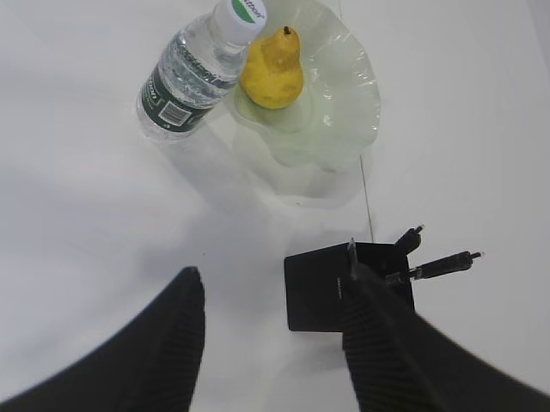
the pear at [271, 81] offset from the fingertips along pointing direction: 34.8 cm.
